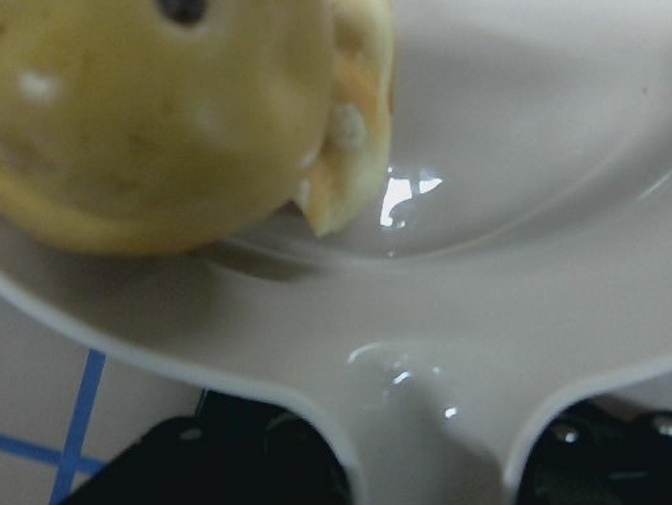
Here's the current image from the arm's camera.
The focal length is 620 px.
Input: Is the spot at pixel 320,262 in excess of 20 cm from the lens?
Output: No
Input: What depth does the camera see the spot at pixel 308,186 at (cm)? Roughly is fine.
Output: 14 cm
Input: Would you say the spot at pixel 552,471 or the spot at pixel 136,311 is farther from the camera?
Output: The spot at pixel 136,311
